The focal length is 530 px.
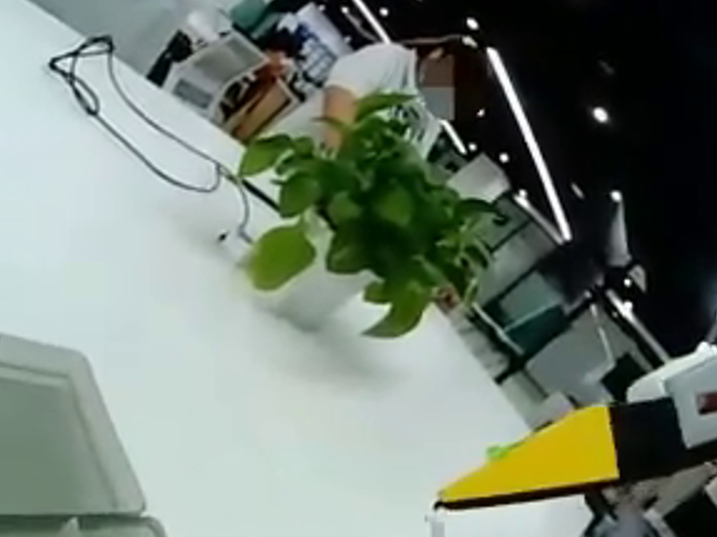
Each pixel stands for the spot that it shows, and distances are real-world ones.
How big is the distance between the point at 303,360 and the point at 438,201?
25.7cm

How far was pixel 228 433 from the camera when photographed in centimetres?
41.1

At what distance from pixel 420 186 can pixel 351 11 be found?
536.4 centimetres

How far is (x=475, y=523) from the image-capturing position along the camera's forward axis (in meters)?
0.667

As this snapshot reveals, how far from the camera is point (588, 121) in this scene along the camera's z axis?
14.569 ft

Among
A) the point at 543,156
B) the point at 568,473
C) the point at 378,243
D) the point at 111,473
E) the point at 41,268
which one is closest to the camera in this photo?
the point at 568,473

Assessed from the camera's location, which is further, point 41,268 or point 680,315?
point 680,315

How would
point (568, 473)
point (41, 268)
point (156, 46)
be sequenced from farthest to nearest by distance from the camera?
point (156, 46) > point (41, 268) > point (568, 473)

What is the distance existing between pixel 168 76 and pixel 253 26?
1172 millimetres

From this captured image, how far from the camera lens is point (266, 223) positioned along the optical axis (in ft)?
3.145

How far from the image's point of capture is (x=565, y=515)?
1.137 m

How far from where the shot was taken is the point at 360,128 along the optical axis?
704 mm

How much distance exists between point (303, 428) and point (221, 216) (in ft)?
1.335

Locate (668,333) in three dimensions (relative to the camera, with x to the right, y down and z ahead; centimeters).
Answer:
(329.3, 58.1, 491.7)

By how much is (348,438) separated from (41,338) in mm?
366

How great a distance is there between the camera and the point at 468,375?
1461 millimetres

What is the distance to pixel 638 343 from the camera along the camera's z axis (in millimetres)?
4974

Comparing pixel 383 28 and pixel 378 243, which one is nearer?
pixel 378 243

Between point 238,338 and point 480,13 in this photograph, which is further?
point 480,13

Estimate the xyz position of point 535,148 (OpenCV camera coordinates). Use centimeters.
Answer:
(181.4, -132.8, 528.4)

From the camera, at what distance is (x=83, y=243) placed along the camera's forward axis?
0.442m

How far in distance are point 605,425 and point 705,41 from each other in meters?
3.629

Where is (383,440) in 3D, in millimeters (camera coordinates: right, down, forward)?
(30, 218, 645)
